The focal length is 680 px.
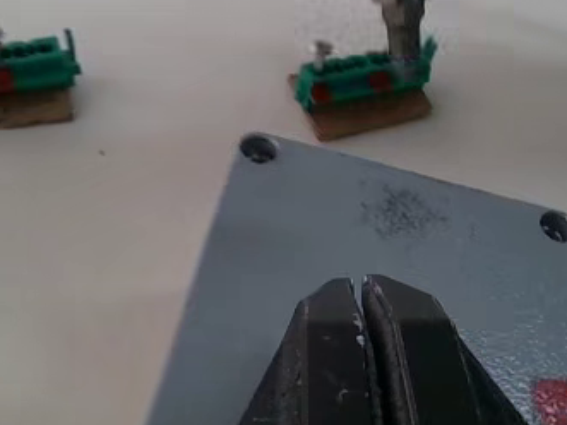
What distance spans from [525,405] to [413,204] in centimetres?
4.3

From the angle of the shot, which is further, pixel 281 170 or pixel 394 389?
pixel 281 170

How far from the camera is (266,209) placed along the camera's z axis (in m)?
0.128

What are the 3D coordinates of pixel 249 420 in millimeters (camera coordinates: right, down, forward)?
(-3, 22, 69)

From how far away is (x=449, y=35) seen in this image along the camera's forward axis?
10.04 inches

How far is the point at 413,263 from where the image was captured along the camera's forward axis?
0.125 m

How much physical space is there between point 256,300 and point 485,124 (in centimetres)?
14.4

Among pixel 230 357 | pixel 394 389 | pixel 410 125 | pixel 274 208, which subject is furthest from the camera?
pixel 410 125

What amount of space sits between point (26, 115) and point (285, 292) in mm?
116

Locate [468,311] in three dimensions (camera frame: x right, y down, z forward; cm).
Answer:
(3.4, 1.8, 12.1)

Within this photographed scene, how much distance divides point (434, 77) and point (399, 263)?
0.433ft

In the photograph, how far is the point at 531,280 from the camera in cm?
12.7

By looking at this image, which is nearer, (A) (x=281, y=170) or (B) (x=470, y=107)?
(A) (x=281, y=170)

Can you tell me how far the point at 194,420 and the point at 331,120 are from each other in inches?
5.21

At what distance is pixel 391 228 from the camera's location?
5.09 inches

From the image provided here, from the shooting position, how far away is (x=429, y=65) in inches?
8.84

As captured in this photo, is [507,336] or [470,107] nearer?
[507,336]

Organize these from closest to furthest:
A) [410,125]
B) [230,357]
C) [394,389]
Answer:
[394,389] → [230,357] → [410,125]

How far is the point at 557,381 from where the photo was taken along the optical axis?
0.114 metres

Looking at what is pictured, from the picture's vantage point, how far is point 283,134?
212 millimetres

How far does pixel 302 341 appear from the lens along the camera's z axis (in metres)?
0.077

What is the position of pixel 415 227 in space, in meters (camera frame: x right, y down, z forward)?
(0.026, 0.003, 0.130)
